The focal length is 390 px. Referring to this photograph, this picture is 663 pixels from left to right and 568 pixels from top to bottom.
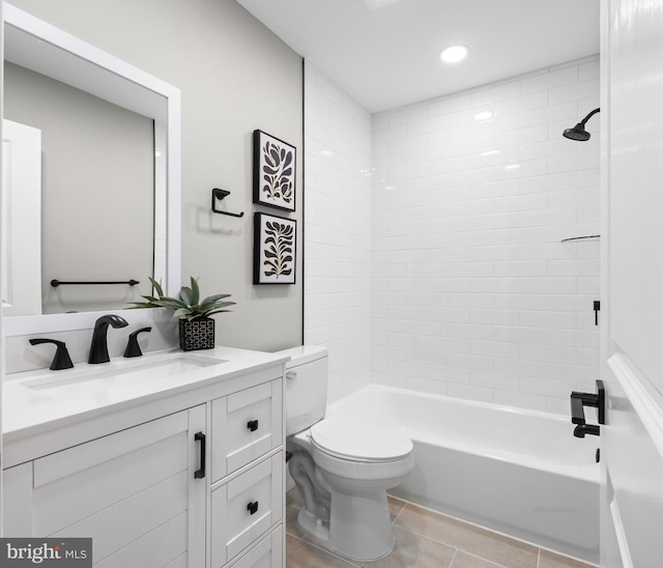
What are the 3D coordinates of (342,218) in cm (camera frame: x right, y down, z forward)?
(8, -48, 282)

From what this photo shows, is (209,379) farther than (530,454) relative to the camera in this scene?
No

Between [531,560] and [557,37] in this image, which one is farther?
[557,37]

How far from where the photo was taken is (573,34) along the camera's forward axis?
2.19 metres

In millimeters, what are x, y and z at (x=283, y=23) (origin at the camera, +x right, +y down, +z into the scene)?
(-262, -1419, 2121)

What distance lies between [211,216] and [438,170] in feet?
5.93

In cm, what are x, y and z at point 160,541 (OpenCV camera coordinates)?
(-46, 68, 103)

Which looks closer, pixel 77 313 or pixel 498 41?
pixel 77 313

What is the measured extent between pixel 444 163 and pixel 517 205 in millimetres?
608

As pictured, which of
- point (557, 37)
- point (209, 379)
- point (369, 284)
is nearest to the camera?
point (209, 379)

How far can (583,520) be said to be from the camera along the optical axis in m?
1.80

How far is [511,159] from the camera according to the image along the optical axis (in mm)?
2645

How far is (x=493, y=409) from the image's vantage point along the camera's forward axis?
103 inches

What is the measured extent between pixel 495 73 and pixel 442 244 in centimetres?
117

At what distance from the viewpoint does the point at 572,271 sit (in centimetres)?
245

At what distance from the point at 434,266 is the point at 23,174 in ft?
8.02

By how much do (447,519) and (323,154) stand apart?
231 cm

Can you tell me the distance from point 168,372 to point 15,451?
2.03 ft

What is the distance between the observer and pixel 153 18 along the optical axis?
5.19ft

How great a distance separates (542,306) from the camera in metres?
2.55

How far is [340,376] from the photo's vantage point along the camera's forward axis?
2789 mm

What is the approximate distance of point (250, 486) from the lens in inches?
52.0

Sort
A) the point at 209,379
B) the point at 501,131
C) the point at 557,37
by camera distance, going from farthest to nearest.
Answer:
the point at 501,131, the point at 557,37, the point at 209,379
